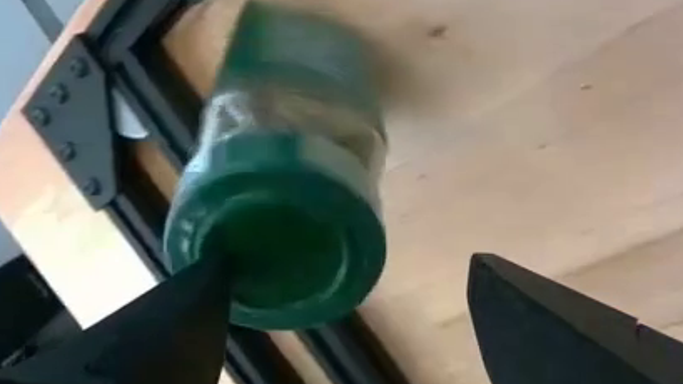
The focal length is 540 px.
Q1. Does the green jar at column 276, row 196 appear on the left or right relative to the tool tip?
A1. I'm going with left.

